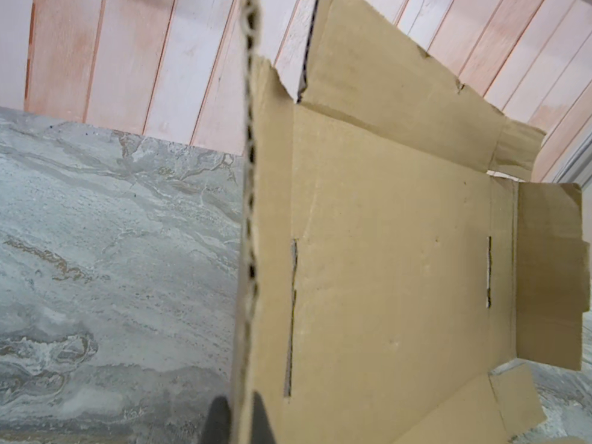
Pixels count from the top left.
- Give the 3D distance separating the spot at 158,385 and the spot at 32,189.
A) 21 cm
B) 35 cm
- A)
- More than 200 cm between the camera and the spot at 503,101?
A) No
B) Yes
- A)
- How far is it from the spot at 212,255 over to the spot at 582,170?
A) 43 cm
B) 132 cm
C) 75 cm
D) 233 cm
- C)
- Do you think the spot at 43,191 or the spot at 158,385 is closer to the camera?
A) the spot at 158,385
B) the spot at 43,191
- A)
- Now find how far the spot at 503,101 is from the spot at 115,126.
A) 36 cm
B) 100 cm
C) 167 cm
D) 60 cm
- D)
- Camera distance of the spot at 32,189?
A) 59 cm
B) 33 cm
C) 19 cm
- B)
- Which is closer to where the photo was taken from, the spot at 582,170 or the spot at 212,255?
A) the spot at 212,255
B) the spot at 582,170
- A)
